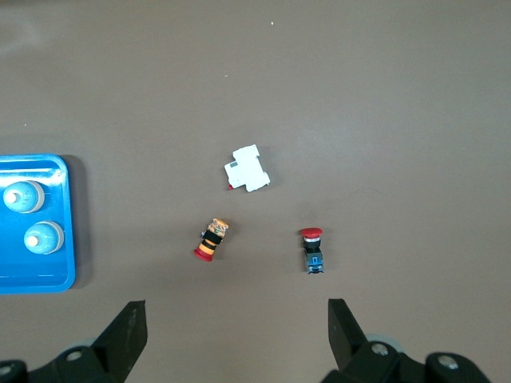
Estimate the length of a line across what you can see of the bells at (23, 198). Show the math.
Physical span ≈ 6.0 cm
Edges: (22, 181), (25, 213)
Apparent span = √((25 − 22)² + (213 − 181)²) = 32 px
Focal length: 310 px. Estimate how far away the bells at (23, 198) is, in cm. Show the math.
Depth = focal length × physical span / apparent span = 310 × 6.0 / 32 = 58.1 cm
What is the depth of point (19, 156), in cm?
56.8
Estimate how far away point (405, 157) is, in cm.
57.0
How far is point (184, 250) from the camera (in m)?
0.598
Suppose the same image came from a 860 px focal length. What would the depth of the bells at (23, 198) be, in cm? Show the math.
Depth = focal length × physical span / apparent span = 860 × 6.0 / 32 = 161.2 cm
